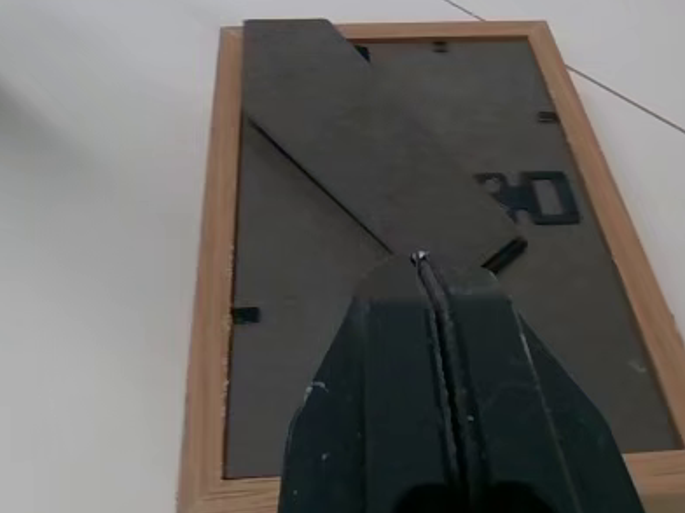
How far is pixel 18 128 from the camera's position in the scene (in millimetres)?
244

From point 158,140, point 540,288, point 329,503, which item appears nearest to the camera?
point 329,503

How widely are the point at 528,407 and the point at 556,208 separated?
0.139m

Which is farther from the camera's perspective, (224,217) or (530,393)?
(224,217)

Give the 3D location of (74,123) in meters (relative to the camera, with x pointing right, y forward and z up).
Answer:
(-0.096, 0.246, 0.048)

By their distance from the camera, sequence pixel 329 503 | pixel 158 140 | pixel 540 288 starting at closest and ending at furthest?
pixel 329 503
pixel 540 288
pixel 158 140

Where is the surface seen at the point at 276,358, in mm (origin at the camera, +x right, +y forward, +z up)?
(-15, 165, -24)

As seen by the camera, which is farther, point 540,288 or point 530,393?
point 540,288

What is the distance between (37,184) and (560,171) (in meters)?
0.167

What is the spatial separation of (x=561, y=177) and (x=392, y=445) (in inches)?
6.18

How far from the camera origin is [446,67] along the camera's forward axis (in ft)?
0.749

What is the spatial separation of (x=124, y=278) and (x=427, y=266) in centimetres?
14.3

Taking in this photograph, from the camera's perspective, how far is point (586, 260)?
0.605 feet

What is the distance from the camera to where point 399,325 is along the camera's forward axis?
74mm

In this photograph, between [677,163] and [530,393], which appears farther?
[677,163]

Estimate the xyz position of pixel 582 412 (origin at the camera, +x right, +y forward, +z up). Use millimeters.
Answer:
(23, 67, -15)

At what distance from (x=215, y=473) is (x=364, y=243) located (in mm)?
69

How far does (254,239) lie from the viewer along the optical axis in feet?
0.608

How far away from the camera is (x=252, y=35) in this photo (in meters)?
0.226

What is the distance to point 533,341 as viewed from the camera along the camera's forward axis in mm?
74

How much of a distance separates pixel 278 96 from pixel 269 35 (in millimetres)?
30

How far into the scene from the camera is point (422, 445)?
0.201ft

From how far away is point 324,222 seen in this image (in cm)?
18.9
